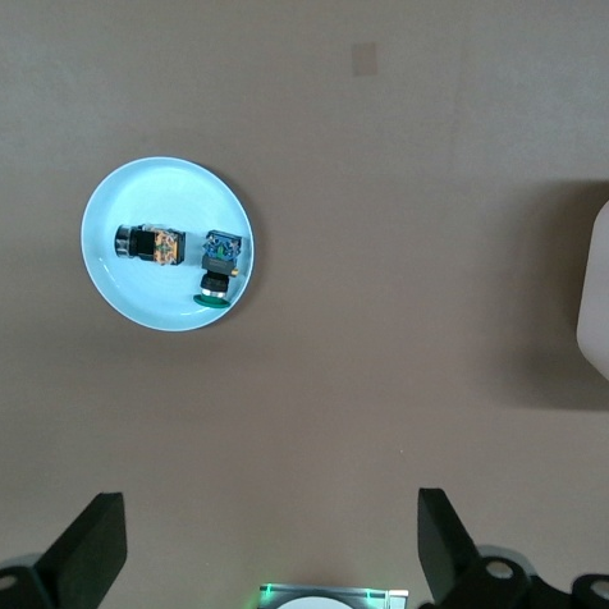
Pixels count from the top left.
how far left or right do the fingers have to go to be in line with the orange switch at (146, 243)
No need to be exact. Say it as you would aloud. left by fifteen centimetres
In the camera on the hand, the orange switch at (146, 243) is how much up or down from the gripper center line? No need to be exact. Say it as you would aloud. up by ten centimetres
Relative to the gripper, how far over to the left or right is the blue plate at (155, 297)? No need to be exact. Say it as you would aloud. left by sixteen centimetres
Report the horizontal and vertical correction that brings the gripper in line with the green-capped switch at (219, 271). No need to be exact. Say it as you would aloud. left by eight centimetres, up by seven centimetres
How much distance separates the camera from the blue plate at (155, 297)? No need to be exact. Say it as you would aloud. fifty-five centimetres
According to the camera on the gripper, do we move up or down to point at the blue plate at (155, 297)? up
